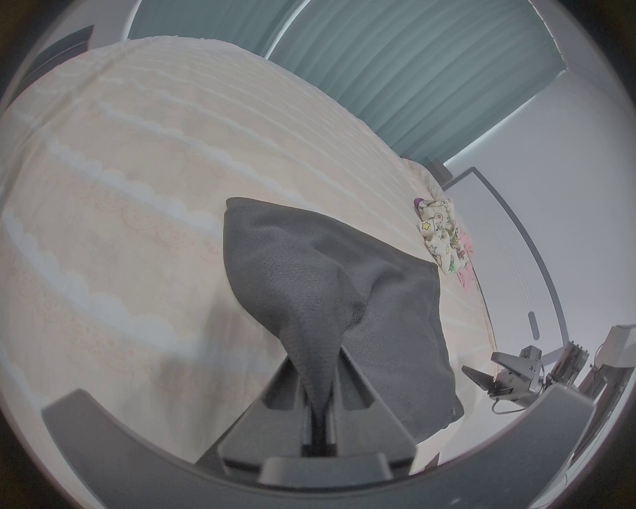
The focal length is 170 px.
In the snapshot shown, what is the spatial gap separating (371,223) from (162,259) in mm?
248

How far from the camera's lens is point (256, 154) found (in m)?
0.17

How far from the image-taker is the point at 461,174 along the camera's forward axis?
1135 mm

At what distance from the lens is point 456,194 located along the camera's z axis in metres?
1.13

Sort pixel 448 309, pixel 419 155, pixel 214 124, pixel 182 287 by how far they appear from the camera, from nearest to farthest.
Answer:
pixel 182 287, pixel 214 124, pixel 448 309, pixel 419 155

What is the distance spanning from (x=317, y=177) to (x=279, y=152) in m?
0.06

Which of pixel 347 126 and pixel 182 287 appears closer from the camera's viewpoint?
pixel 182 287

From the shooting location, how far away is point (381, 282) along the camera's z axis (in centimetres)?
17.2

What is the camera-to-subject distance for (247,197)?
137 millimetres

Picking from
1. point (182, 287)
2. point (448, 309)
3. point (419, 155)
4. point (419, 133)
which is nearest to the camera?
point (182, 287)

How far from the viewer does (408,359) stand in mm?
146

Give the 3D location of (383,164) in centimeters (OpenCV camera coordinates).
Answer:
(23.0, -31.6, 53.8)

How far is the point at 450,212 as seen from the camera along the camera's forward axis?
45.8 cm

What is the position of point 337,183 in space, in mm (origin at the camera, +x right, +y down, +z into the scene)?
(31, -108, 248)

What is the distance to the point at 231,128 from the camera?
16.4cm

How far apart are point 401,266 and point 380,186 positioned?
0.25m

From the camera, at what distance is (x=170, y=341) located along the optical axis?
2.59 inches

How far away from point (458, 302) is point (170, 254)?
60.8cm

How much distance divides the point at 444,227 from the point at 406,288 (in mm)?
400

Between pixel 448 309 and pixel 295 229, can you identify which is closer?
pixel 295 229

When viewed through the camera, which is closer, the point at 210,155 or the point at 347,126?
the point at 210,155

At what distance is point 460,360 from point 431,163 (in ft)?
5.84

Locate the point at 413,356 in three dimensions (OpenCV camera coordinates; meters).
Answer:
(0.102, 0.109, 0.152)
